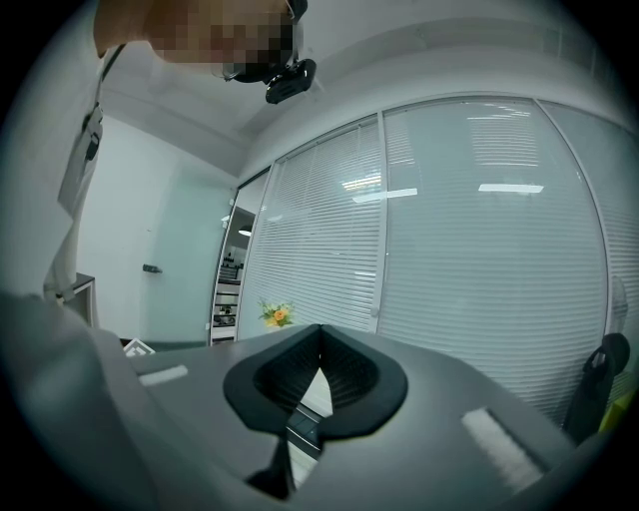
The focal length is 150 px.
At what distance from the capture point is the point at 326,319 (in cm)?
66.5

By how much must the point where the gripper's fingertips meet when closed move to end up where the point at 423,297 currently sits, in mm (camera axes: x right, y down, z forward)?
(366, 102, 345)

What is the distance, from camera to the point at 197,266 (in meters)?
1.59

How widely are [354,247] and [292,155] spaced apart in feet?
3.70

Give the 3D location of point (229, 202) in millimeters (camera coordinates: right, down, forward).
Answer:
(-1289, -724, 1889)

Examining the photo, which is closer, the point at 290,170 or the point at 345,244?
the point at 345,244

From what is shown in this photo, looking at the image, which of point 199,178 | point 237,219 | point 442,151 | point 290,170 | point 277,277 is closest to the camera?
point 442,151

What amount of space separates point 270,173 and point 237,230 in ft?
3.85

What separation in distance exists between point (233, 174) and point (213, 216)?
29.16 inches

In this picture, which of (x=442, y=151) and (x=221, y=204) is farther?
(x=221, y=204)

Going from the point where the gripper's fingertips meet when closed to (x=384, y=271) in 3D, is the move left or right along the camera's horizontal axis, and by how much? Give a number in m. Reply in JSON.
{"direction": "right", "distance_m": 0.257}

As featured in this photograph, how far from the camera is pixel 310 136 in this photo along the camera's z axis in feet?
3.72

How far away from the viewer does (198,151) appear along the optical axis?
152.3 centimetres

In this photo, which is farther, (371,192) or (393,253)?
(371,192)

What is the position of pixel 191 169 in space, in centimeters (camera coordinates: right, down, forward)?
(-168.6, -110.0, 146.0)

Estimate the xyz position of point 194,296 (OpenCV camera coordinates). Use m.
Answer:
(-1.587, 0.552, 1.537)

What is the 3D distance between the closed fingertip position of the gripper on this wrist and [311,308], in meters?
0.67

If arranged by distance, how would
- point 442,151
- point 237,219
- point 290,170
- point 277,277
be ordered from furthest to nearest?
1. point 237,219
2. point 290,170
3. point 277,277
4. point 442,151

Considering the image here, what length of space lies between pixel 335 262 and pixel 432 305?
43.9cm

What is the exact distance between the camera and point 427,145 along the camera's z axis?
20.98 inches

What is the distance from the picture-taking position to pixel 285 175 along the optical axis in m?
1.22

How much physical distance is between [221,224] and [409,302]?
221.7 cm

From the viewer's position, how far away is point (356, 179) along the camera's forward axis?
0.75 metres

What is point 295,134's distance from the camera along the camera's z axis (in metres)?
1.31

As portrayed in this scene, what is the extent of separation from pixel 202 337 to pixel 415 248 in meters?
2.48

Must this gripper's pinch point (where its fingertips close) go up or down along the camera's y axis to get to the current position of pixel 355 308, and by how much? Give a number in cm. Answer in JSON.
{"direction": "down", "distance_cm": 18.0}

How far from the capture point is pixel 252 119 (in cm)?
178.2
